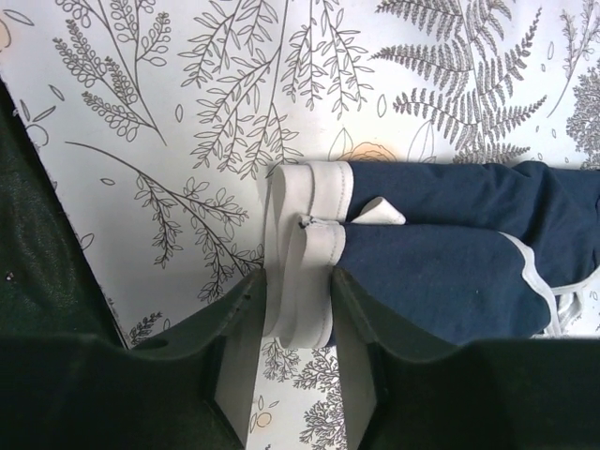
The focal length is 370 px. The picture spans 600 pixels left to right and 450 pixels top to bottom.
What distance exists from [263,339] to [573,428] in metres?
0.141

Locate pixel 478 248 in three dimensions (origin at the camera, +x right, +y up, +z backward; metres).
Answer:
(0.084, -0.009, -0.172)

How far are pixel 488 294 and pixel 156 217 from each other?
0.154 meters

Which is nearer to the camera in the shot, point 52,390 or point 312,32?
point 52,390

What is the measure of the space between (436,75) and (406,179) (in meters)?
0.052

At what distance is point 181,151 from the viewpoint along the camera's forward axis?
0.430 ft

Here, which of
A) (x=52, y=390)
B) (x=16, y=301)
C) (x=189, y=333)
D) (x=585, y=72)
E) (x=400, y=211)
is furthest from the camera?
(x=585, y=72)

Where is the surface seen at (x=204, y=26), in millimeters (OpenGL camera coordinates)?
(-33, 69, -125)

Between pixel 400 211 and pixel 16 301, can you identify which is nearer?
pixel 16 301

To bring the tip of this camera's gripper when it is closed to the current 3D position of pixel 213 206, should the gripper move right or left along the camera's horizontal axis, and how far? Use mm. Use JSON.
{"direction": "left", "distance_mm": 32}

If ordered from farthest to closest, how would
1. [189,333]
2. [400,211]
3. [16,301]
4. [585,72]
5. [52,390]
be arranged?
1. [585,72]
2. [400,211]
3. [16,301]
4. [189,333]
5. [52,390]

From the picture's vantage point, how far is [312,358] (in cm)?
17.4

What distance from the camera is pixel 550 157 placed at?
209mm

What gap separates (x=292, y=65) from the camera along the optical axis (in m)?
0.140

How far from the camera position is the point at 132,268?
0.437 feet

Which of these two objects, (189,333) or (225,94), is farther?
(225,94)

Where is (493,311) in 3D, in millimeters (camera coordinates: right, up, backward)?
(95, -41, -180)

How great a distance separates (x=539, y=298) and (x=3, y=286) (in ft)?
0.803

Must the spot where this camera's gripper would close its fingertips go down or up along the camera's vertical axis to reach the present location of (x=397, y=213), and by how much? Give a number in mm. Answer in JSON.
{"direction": "up", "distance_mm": 26}

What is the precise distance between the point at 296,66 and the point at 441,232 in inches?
3.67

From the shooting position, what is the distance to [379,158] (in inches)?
6.45

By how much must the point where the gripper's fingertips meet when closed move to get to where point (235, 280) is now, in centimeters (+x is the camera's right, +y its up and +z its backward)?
(-2.5, -0.2, -0.1)

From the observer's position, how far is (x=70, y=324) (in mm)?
130

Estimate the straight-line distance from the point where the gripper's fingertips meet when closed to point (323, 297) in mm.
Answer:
14

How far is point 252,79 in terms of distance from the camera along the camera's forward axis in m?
0.135

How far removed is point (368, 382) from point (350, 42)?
0.423ft

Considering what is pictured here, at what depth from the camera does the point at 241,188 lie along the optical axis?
0.467 ft
